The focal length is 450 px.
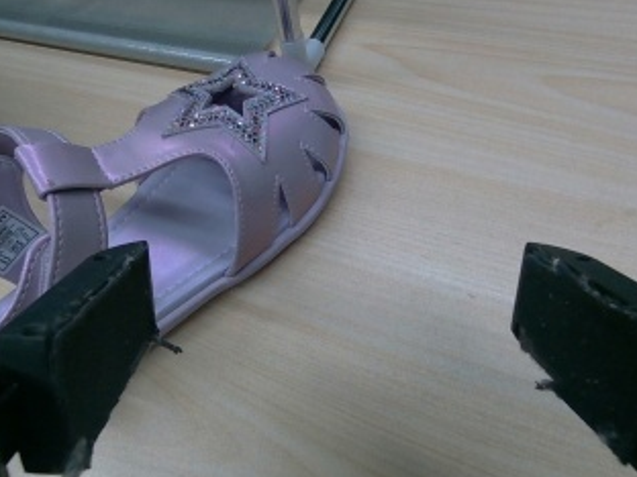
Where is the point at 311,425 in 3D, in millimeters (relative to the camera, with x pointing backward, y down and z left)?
(-140, 59, 2)

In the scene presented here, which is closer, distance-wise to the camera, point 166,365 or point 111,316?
point 111,316

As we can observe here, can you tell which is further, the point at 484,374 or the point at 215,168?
the point at 215,168

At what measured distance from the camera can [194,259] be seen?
158 millimetres

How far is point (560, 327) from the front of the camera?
0.08m

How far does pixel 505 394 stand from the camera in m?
0.14

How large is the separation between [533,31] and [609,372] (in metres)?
0.21

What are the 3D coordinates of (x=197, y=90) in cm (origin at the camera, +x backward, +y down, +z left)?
(-15.4, -5.2, 4.3)

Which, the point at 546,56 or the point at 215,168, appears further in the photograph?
the point at 546,56

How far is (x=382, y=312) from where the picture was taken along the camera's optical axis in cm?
15.8

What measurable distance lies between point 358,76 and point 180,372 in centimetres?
16.0

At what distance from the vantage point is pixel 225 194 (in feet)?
0.56

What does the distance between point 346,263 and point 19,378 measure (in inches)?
4.75

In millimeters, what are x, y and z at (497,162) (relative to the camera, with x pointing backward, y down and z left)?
(-187, -32, -73)

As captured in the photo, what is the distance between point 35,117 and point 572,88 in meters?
0.27

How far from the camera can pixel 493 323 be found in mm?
153

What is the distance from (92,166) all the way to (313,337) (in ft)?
0.29

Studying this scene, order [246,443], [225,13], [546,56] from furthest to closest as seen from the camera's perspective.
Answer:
[225,13], [546,56], [246,443]

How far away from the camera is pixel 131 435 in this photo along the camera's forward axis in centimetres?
14.2

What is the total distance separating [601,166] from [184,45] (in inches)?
8.08

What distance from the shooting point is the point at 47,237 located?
0.11m

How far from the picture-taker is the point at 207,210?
16.8 centimetres

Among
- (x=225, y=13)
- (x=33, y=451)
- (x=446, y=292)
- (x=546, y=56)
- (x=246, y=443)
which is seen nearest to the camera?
(x=33, y=451)
